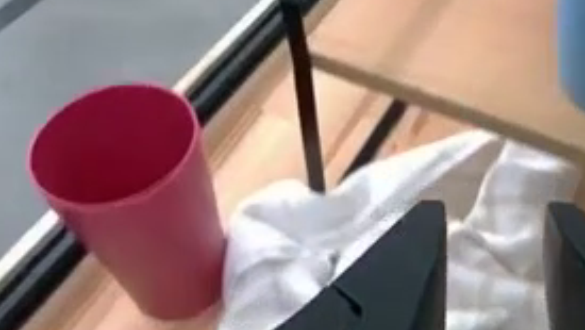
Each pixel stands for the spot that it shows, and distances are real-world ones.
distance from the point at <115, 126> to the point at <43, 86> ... 62.3in
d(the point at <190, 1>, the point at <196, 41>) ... 7.3in
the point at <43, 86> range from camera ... 73.4in
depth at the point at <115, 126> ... 14.9in
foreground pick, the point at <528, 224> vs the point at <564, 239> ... the point at <564, 239>
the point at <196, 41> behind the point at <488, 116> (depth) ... 62.6in
